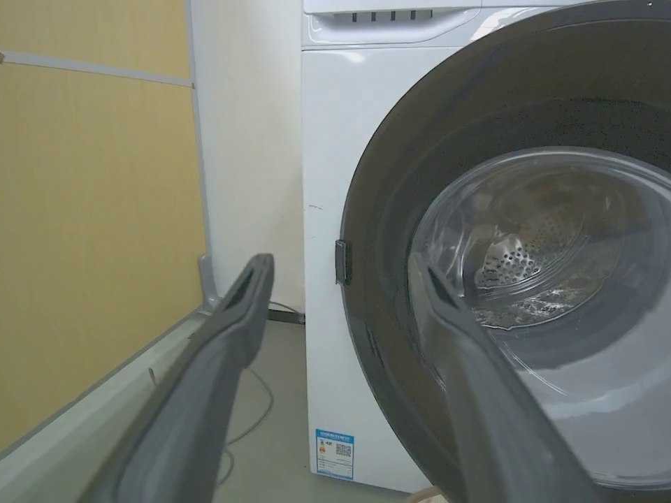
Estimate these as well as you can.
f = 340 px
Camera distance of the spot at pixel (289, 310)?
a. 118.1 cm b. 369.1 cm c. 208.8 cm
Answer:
a
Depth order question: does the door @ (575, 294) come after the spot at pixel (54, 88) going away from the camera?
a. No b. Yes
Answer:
a
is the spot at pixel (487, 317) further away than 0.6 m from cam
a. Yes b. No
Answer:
b
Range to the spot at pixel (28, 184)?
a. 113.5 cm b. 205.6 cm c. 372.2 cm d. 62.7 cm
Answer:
d
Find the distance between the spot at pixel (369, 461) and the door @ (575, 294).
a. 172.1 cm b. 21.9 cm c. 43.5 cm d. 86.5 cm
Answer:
c
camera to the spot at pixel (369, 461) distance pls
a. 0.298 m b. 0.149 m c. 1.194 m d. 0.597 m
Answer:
d
